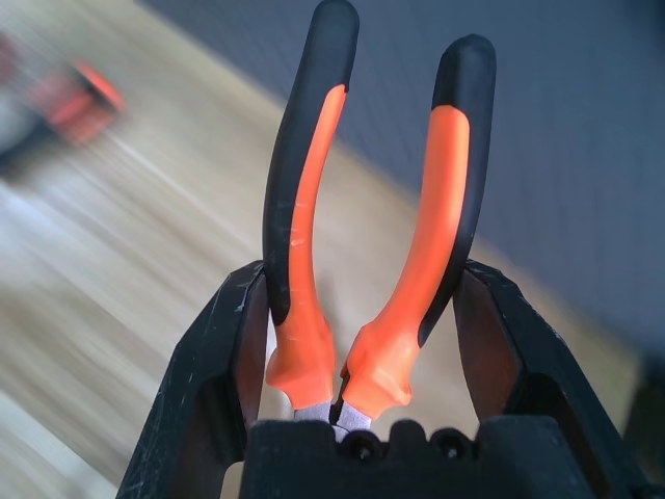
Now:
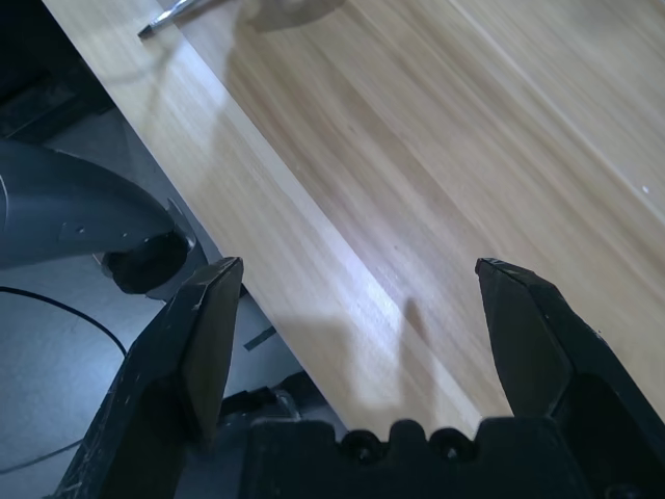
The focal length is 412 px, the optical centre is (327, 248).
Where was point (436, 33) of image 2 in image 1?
[162, 216]
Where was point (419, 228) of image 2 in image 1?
hidden
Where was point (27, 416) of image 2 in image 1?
out of view
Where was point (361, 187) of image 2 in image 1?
[105, 404]
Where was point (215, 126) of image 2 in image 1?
out of view
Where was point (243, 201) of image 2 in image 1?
out of view
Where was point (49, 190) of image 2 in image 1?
out of view
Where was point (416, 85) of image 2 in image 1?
[149, 275]
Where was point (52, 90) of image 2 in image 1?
out of view
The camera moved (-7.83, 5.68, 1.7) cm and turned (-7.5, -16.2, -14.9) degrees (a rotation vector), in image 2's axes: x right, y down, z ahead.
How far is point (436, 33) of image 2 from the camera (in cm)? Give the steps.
In image 1: (162, 216)
Lens distortion: small
Corrected for the turn = (162, 216) rotated by (7.5, 16.2, 14.9) degrees = (303, 140)
Parallax in x = 303 - 436 = -133 px
Pixels from centre = 303 - 327 = -24 px
Depth = (focal length * move right - pixels from centre * move ahead) / parallax = (412 * (-7.83) - (-24) * 1.7) / (-133) = (-3225.96 - (-40.8)) / (-133) = -3185.16 / (-133) = 23.9 cm
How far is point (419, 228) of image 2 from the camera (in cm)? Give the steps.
In image 1: hidden, so can't triangulate
Estimated depth ≈ 20.7 cm
